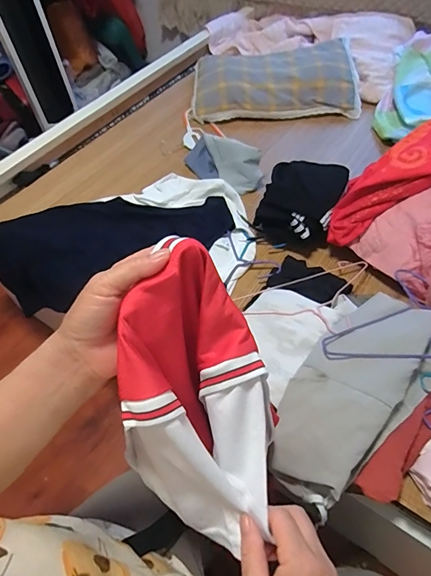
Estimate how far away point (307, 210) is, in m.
0.854
